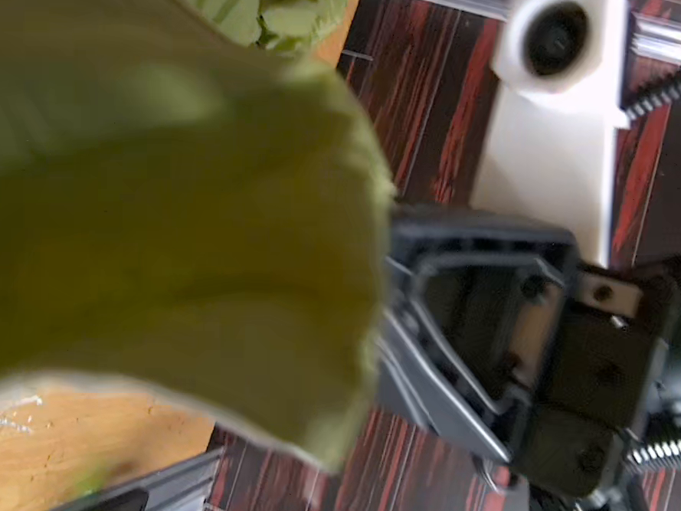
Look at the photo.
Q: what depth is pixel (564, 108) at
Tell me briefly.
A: Around 6.5 inches.
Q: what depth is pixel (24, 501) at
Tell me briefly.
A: Around 14.7 inches.
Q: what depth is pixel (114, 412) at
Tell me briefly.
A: Around 17.8 inches.
